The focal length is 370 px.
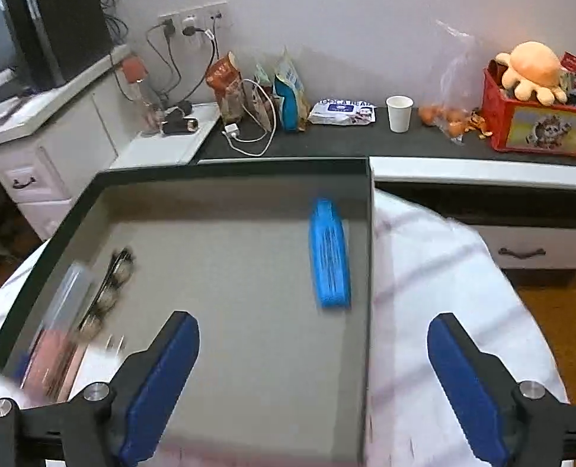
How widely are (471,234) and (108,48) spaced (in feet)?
3.89

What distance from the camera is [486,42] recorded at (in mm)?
826

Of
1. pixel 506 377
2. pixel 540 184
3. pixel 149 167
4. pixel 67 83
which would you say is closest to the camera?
pixel 506 377

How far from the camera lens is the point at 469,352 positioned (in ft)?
0.28

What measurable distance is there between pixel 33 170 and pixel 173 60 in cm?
57.8

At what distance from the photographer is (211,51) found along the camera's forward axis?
103.4 centimetres

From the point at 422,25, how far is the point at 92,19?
998mm

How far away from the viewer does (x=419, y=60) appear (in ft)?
3.04

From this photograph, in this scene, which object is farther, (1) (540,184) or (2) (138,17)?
(2) (138,17)

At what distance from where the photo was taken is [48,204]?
35.56 inches

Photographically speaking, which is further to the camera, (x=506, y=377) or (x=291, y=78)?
(x=291, y=78)

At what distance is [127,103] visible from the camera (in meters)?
1.08

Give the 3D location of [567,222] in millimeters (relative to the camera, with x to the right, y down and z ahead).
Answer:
(762, -24, 787)

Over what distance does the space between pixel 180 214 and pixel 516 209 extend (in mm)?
846

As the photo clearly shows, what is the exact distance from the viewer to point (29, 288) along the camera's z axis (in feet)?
0.84

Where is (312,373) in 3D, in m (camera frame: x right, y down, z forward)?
(0.015, 0.092, 0.227)

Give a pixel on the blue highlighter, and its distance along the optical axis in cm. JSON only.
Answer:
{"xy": [330, 255], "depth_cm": 27.7}

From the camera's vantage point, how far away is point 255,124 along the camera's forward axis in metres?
1.10
